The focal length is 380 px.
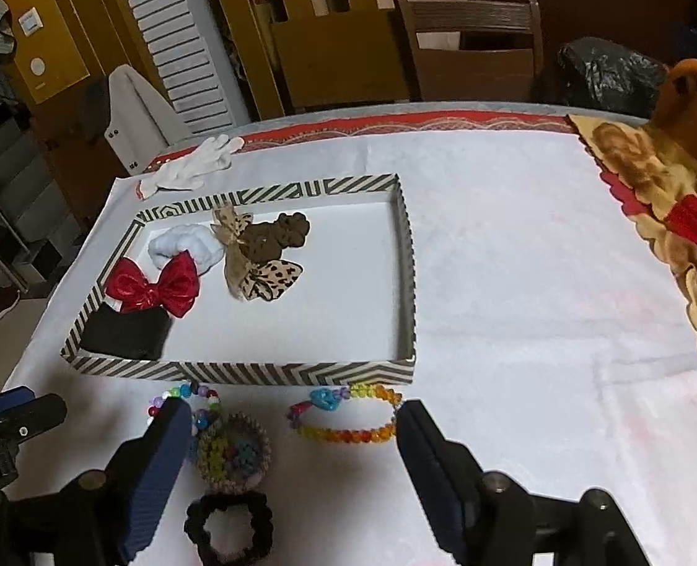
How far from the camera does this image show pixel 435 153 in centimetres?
48.2

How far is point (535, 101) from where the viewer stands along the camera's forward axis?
2.853 ft

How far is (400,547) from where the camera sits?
192mm

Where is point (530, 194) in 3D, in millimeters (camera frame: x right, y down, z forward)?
(217, -105, 404)

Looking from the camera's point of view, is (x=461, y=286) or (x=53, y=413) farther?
(x=461, y=286)

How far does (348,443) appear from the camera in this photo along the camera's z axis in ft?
0.803

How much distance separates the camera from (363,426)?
25.2 cm

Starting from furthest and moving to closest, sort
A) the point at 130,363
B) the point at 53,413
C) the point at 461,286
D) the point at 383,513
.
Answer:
the point at 461,286 > the point at 130,363 > the point at 383,513 > the point at 53,413

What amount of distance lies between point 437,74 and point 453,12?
0.584 ft

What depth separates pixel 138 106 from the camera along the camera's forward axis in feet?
2.855

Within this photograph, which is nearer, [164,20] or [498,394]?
[498,394]

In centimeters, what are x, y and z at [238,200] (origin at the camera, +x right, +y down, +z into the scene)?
(-12.6, -9.7, 42.0)

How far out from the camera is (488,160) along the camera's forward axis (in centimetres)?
45.9

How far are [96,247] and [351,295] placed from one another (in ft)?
1.298

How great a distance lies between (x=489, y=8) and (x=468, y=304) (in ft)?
2.813

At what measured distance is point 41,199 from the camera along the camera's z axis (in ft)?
6.136

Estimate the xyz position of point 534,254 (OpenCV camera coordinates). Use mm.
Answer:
(183, -29, 340)

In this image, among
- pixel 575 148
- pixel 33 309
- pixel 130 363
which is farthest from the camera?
pixel 33 309

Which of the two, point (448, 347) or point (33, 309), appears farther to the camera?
point (33, 309)

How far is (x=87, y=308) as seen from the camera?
0.329 meters

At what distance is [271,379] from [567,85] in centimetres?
89.5

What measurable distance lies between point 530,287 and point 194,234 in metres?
0.333

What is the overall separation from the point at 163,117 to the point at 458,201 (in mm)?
911
